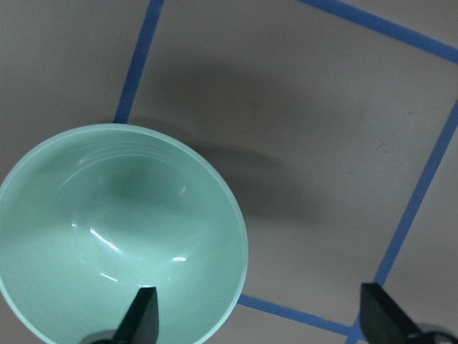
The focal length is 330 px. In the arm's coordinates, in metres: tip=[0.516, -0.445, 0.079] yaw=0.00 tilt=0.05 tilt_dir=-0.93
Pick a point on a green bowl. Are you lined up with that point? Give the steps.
Green bowl: pixel (113, 209)
Going straight down, the gripper lands at: (245, 234)
Error right in the image ≈ -0.093 m
Error up in the image ≈ 0.022 m
Image right, in the arm's axes = (cos(yaw), sin(yaw)) = (cos(0.00), sin(0.00)) = (1.000, 0.000)
Image up, in the arm's axes = (-sin(yaw), cos(yaw)) = (0.000, 1.000)
Move = error right * image right + error up * image up = -0.093 * (1.000, 0.000) + 0.022 * (0.000, 1.000) = (-0.093, 0.022) m
New position = tip + move = (0.516, -0.445) + (-0.093, 0.022) = (0.423, -0.423) m
Distance to move = sqrt((-0.093)^2 + 0.022^2) = 0.096 m
Lined up (within 0.02 m)? 0.096 >= 0.02, so no
